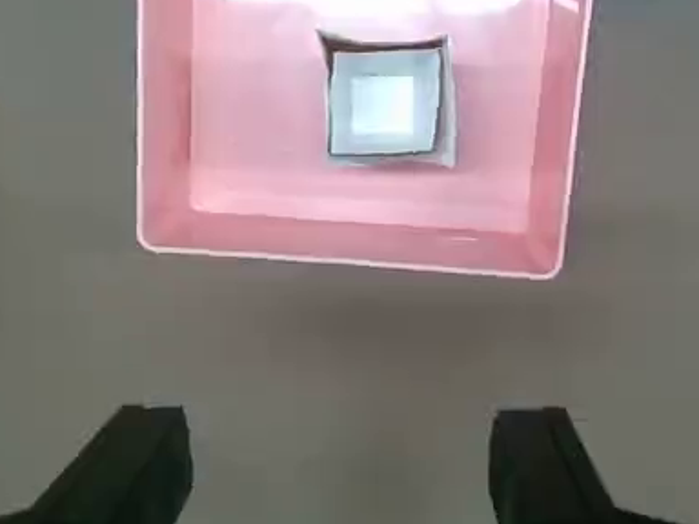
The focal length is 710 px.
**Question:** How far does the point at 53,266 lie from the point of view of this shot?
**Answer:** Roughly 0.661 meters.

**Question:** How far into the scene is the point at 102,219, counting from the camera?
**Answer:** Roughly 0.644 meters.

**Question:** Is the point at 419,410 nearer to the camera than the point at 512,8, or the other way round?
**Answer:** The point at 512,8.

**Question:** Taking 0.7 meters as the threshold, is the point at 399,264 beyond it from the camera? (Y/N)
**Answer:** N.

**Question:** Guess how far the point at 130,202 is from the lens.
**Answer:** Roughly 0.638 meters.

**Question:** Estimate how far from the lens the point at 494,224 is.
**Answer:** Roughly 0.616 meters.

